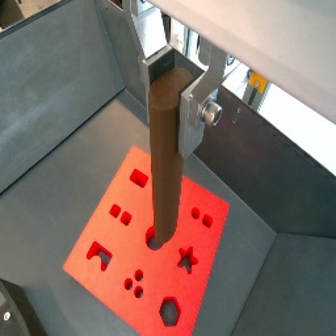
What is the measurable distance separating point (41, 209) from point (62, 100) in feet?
0.68

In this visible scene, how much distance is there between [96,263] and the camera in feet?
1.17

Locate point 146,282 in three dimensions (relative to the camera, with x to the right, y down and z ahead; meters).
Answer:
(-0.030, 0.147, 0.348)

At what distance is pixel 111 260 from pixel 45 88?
353 mm

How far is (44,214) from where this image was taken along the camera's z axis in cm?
44.0

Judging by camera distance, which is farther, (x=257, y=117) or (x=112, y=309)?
(x=257, y=117)

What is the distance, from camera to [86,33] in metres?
0.54

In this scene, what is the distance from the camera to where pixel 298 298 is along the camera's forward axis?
33.6cm

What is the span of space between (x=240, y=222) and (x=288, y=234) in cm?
9.5

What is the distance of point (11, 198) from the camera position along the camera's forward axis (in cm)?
45.0

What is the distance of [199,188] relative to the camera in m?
0.42

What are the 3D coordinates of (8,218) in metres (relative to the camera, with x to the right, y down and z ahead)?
(-0.332, 0.081, 0.433)

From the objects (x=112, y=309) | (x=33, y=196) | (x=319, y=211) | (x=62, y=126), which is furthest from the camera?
(x=62, y=126)

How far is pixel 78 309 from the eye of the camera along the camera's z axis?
14.64 inches

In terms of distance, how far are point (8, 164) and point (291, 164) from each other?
589 millimetres

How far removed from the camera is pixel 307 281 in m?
0.34

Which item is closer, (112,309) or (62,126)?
(112,309)
